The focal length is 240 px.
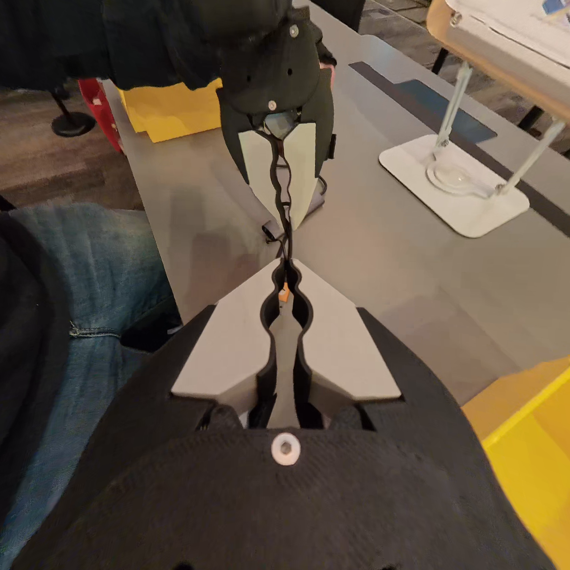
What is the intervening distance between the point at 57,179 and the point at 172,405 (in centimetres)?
190.1

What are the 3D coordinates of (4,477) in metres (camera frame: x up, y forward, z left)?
(-0.181, 0.224, 0.263)

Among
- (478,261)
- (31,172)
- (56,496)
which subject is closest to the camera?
(56,496)

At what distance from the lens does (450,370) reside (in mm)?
274

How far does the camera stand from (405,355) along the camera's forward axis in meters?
0.076

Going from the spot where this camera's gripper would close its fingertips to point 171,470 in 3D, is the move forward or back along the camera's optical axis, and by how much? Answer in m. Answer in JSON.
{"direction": "back", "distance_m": 0.106}

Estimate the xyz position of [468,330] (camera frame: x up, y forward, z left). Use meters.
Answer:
(-0.057, 0.297, -0.228)

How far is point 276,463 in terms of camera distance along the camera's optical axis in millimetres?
48

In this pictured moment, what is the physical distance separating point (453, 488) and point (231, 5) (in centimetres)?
17.4

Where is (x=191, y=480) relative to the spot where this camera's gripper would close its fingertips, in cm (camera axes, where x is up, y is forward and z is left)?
(-5.2, -10.8, 1.8)

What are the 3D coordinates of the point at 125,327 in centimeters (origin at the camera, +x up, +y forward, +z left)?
(-6.8, 38.1, 25.4)

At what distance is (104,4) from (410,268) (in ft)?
1.366

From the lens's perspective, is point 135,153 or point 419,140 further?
point 419,140

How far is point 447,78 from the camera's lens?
2.061 metres

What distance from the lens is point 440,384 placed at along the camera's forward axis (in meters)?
0.068

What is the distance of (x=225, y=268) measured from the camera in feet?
1.068

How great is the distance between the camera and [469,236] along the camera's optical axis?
1.191ft

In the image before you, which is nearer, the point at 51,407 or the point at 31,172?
the point at 51,407

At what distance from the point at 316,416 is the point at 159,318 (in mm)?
354

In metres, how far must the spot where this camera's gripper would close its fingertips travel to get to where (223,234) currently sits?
0.227

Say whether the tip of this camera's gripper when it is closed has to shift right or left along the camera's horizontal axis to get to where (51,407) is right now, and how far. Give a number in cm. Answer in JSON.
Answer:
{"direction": "left", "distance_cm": 25.7}

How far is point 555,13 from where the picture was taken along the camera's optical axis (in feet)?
0.815

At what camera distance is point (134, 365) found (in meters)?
0.335

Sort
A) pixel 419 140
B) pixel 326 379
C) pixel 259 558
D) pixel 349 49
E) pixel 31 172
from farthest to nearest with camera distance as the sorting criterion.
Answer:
pixel 31 172
pixel 349 49
pixel 419 140
pixel 326 379
pixel 259 558

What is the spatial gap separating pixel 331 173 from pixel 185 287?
0.313m

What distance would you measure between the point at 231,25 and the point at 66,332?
1.165 feet

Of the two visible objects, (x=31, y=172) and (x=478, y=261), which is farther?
(x=31, y=172)
